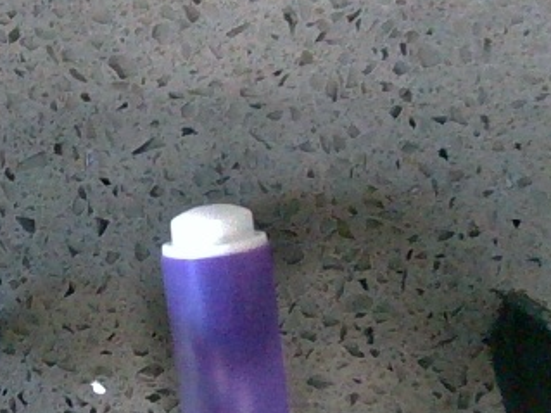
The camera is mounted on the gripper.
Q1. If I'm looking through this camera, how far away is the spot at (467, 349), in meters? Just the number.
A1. 0.109

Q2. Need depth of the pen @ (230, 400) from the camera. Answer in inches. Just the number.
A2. 3.7

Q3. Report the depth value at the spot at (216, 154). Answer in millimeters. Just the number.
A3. 103

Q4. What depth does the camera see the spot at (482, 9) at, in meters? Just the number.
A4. 0.108

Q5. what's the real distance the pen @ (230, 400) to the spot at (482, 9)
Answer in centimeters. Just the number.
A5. 6.8

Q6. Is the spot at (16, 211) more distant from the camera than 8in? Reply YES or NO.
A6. NO

